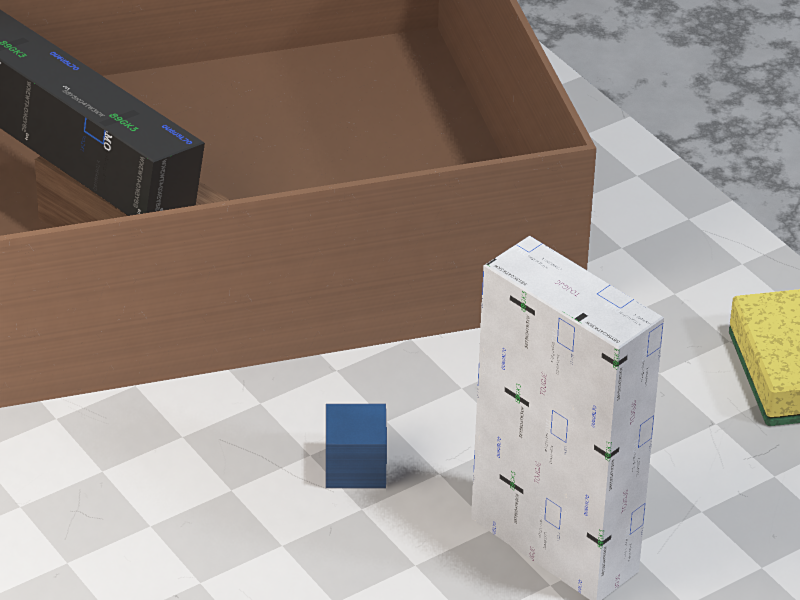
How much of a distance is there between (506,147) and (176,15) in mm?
233

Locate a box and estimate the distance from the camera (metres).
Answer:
(564, 417), 1.579 metres

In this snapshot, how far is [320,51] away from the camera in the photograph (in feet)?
6.60

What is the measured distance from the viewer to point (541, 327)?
1.56 meters

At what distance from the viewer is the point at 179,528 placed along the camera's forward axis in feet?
5.49

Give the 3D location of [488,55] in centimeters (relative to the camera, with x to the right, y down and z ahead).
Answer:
(5.5, -15.2, 192.3)

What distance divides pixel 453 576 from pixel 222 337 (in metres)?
0.21

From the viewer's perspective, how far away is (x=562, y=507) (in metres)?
1.62

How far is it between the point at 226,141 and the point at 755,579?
481 millimetres

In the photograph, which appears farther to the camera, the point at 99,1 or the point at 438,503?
the point at 99,1

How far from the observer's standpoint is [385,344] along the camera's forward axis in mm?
1794

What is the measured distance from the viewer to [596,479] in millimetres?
1584

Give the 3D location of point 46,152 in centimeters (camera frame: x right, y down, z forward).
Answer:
(-20.9, -8.7, 182.5)

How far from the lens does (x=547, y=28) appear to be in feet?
10.96

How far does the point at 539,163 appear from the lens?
174.0 cm

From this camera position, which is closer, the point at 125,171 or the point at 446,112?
the point at 125,171

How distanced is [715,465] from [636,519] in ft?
0.37
